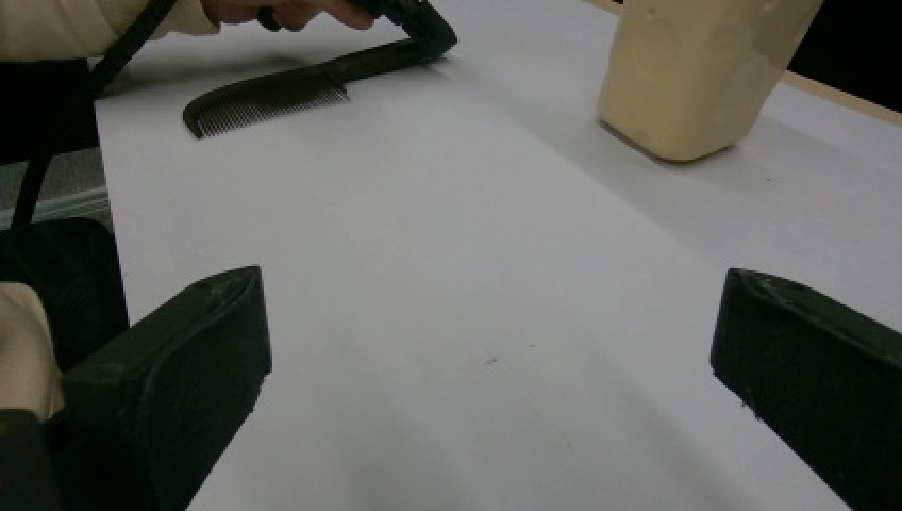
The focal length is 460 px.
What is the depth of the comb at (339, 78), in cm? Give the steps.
Physical size: about 19.1 cm
Edges: (183, 119), (431, 55)
Size in pixels = sqrt((431 - 183)^2 + (119 - 55)^2) = 256 px
Distance from the camera = focal length * physical size / size in pixels = 460 * 19.1 / 256 = 34.3 cm
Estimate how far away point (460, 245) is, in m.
0.230
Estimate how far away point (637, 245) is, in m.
0.235
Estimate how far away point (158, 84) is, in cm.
34.7
